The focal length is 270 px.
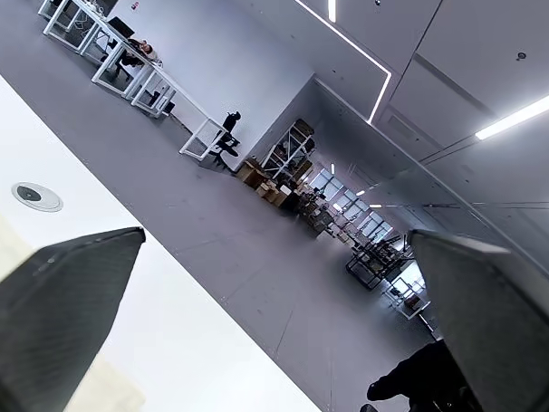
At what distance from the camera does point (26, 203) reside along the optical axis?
35.6 centimetres

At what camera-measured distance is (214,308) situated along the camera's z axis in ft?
1.476

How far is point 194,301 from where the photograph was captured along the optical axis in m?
0.429

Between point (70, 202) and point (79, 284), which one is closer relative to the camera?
point (79, 284)

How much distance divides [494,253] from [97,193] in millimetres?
548

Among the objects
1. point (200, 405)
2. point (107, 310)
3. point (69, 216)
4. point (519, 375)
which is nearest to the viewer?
point (519, 375)

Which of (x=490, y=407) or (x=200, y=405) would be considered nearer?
(x=490, y=407)

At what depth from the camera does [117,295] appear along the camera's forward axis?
0.083 metres

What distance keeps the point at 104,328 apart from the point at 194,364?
1.019 ft

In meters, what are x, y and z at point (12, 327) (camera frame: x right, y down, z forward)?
(-0.046, 0.021, 0.047)

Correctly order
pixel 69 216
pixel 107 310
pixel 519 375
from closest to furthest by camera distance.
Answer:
pixel 519 375
pixel 107 310
pixel 69 216

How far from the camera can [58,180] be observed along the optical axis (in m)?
0.436

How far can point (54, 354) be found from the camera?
0.184ft

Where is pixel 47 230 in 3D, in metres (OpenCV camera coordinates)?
(-0.283, 0.031, 0.346)

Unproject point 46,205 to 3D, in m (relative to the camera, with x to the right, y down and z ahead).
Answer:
(-0.309, -0.001, 0.378)

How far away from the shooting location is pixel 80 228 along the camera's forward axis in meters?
0.388

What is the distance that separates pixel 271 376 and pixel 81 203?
397 mm

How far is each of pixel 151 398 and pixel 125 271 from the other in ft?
0.849

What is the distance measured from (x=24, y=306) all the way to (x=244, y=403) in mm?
370

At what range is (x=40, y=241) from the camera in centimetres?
32.6

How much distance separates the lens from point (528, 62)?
6.285 feet

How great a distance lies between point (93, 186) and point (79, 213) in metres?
0.092
